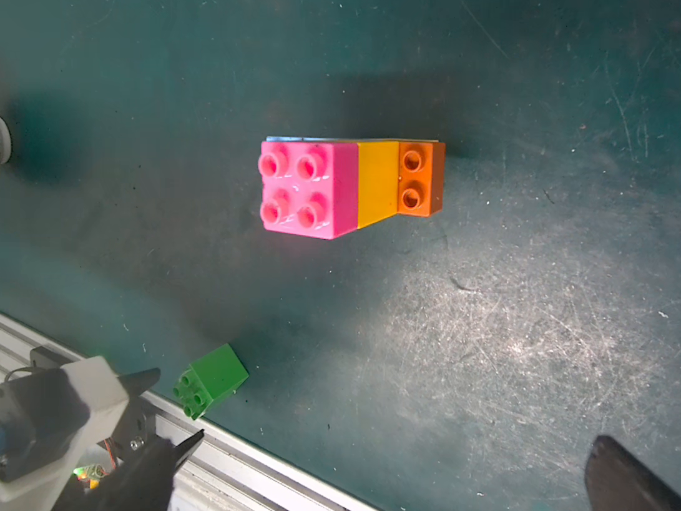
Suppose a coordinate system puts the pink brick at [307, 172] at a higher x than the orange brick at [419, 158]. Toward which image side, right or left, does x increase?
left

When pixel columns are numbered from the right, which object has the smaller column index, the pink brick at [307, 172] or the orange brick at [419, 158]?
the orange brick

